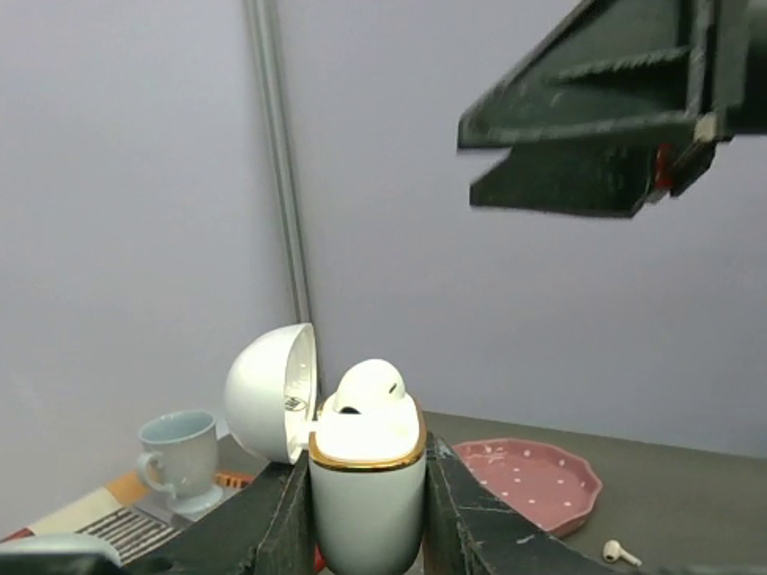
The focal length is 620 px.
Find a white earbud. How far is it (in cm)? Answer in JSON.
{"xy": [615, 552], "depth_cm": 53.2}
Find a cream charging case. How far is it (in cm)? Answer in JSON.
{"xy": [366, 457], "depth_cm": 11.3}
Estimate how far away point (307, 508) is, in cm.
11.4
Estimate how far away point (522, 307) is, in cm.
82.3
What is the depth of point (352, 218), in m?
0.932
